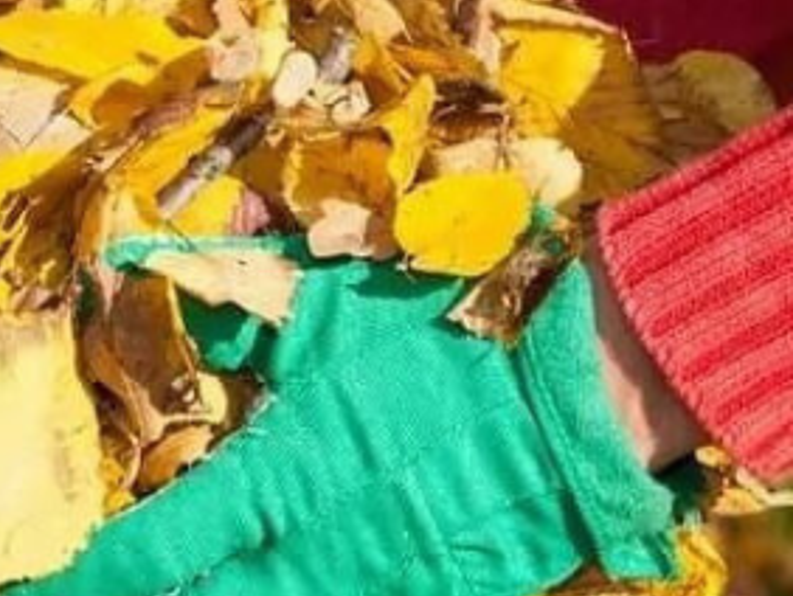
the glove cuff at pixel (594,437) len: 9.1cm
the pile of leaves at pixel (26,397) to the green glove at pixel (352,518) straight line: 10.6cm
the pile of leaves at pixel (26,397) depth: 140.7cm
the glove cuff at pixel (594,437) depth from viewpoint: 142.6cm
